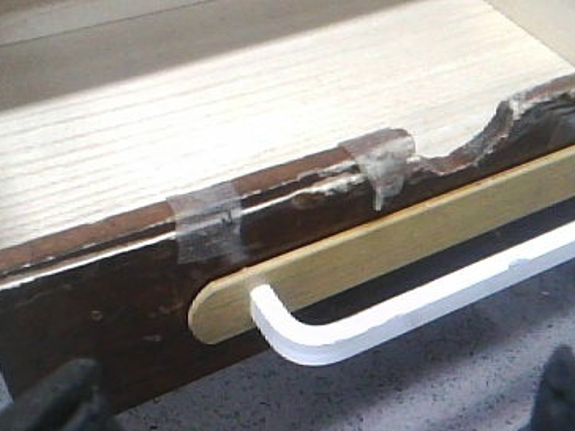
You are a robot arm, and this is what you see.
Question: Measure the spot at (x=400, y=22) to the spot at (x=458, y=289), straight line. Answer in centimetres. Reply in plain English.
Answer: 22.0 centimeters or so.

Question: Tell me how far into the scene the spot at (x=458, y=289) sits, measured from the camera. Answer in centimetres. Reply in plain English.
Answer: Around 24.9 centimeters.

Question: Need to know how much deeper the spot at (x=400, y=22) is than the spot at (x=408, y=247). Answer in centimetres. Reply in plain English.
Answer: It's 16.2 centimeters deeper.

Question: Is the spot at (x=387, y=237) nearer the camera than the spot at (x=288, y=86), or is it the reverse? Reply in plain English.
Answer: Closer: the spot at (x=387, y=237)

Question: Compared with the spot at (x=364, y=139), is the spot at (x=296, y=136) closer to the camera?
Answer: No.

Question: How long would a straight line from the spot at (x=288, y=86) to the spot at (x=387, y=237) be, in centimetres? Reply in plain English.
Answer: I get 14.7 centimeters.

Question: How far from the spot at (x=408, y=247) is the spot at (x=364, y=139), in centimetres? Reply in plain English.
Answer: 4.4 centimeters or so.

